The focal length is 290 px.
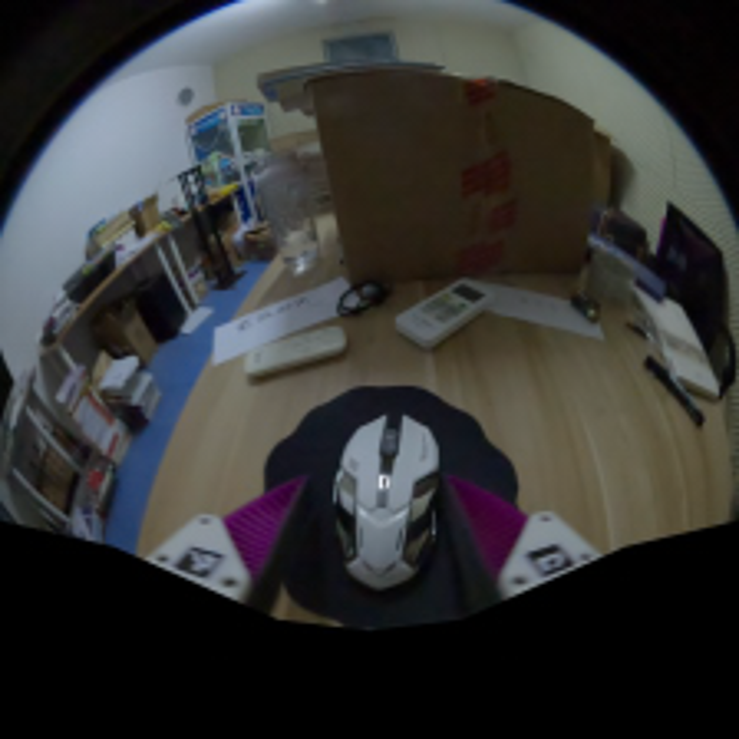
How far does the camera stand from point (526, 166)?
0.866 feet

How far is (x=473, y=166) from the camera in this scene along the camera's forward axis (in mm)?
274

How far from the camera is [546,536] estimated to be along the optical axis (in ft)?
0.248

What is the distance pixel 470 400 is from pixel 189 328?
2.099 m

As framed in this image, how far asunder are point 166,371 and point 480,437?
1.854 m

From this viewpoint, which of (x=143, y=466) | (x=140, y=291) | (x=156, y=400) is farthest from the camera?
(x=140, y=291)

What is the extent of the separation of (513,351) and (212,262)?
8.473ft

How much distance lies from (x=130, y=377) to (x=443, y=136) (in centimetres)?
170.2

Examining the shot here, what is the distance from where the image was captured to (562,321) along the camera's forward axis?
310 millimetres

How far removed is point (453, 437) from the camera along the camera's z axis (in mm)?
225

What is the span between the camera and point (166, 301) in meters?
1.671

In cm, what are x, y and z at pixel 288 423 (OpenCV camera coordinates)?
(-7.6, 5.2, 26.1)

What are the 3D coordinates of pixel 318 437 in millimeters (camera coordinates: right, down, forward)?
(-45, 59, 244)

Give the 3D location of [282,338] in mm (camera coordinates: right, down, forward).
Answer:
(-112, -39, 355)

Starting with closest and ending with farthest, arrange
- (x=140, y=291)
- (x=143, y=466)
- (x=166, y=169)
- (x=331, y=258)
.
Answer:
(x=331, y=258) < (x=143, y=466) < (x=140, y=291) < (x=166, y=169)

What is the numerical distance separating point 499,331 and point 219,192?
9.800 feet

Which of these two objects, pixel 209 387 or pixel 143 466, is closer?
pixel 209 387

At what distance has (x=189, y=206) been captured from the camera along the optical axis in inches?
68.03

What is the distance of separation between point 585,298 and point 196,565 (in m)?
0.473

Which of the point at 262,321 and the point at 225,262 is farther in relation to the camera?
the point at 225,262

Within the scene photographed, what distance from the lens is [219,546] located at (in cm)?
7.6

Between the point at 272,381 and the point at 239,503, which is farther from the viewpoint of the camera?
the point at 272,381

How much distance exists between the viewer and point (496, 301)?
35.0cm
